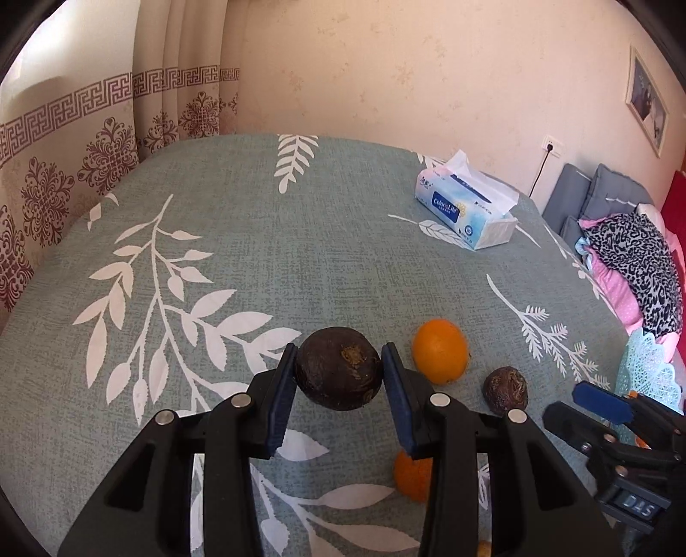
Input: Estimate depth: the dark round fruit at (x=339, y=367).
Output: Maybe 10.2 cm.
